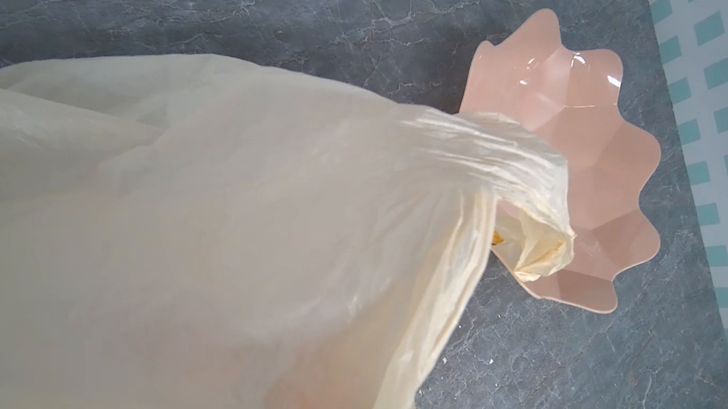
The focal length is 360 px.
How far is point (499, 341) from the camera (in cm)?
35.3
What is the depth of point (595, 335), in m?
0.408
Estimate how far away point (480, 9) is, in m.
0.387
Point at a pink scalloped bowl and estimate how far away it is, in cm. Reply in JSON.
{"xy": [553, 88], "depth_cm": 37.5}
